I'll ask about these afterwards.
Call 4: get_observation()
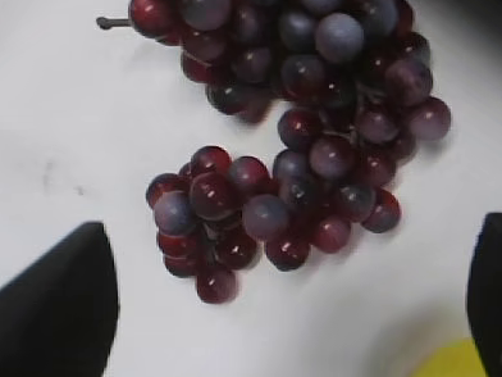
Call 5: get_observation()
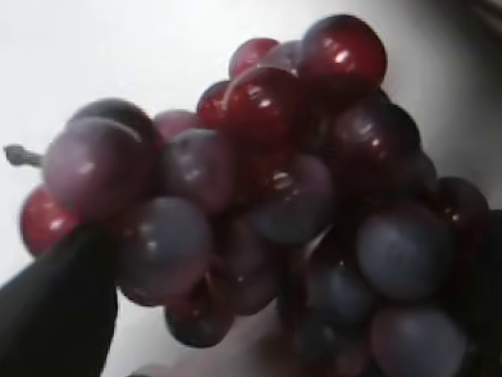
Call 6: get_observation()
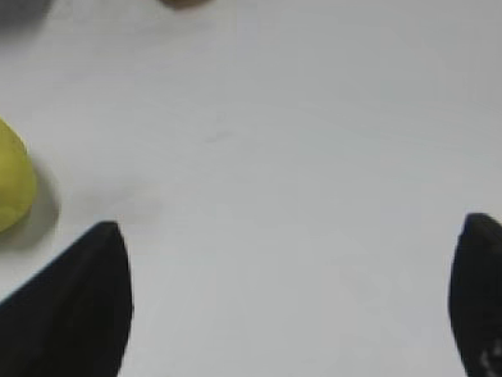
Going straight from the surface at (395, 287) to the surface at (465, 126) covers 0.12 meters.
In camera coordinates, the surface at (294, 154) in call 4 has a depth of 0.26 meters.
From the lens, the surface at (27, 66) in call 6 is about 0.44 meters away.
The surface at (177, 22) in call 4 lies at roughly 0.24 meters from the camera.
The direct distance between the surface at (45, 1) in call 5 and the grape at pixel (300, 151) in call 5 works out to 0.11 meters.
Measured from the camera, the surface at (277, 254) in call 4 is 0.25 meters away.
